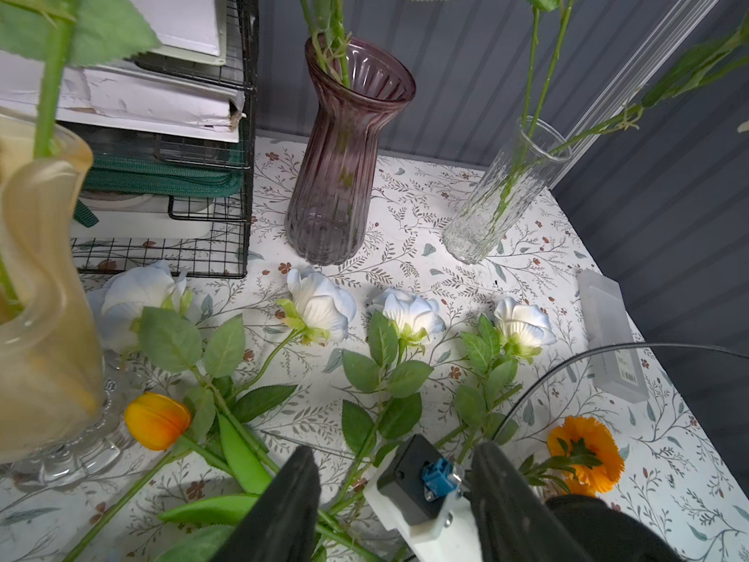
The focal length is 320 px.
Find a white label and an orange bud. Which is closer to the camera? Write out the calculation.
White label: pixel (625, 358), depth ~ 47.4 cm
Orange bud: pixel (157, 418), depth ~ 23.9 cm
Compare the depths: 23.9 < 47.4
Closer: orange bud
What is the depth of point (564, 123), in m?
0.68
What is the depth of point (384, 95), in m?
0.31
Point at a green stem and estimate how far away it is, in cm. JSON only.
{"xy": [169, 457], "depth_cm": 25.5}
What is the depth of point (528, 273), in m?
0.55
